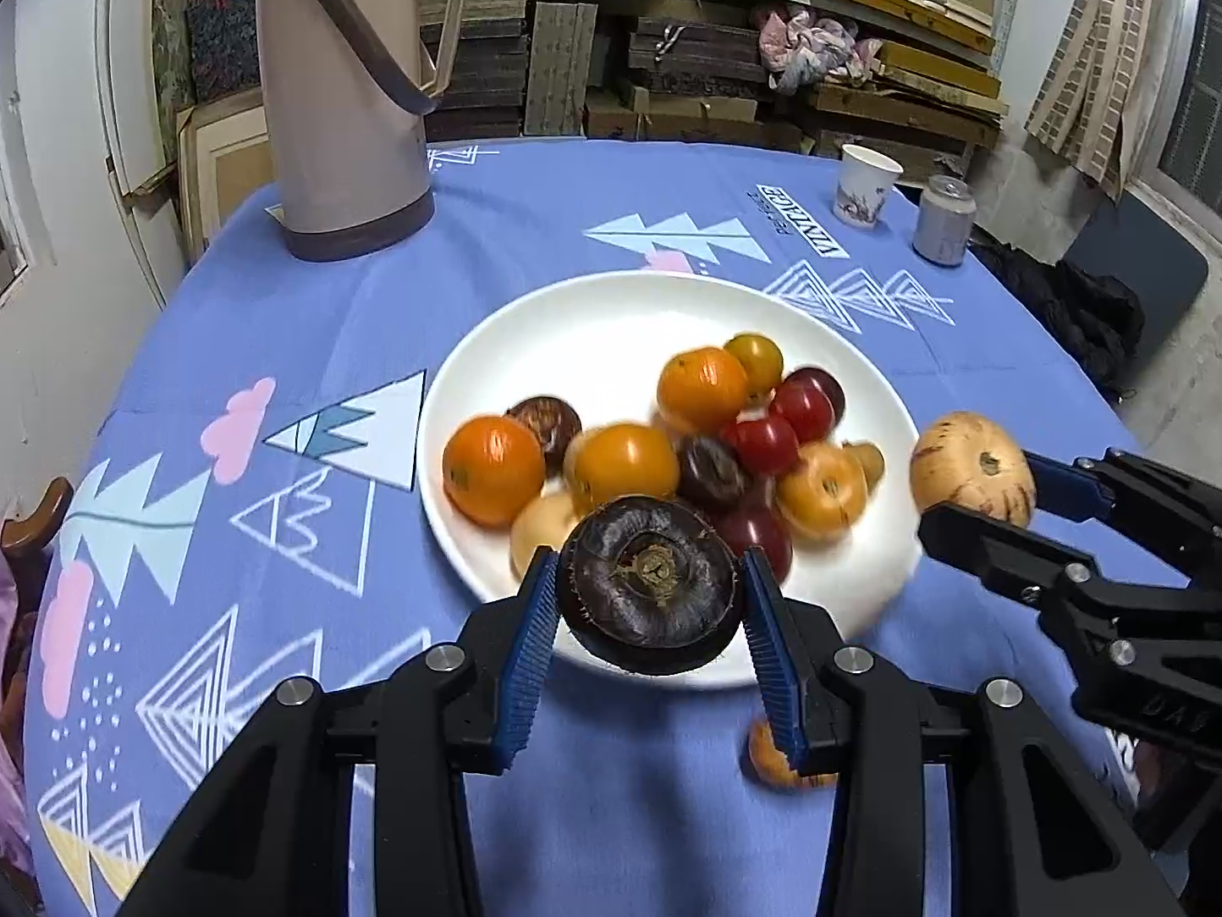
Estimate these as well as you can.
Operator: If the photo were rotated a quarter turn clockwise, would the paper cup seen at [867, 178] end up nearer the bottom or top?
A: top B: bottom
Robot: B
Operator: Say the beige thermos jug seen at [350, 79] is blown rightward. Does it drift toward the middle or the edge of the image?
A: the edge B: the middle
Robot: B
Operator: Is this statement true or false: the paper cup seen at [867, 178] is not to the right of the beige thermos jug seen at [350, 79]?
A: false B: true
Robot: A
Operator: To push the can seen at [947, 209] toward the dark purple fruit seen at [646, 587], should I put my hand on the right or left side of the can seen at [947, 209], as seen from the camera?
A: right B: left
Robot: A
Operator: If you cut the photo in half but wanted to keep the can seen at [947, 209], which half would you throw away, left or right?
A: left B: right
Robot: A
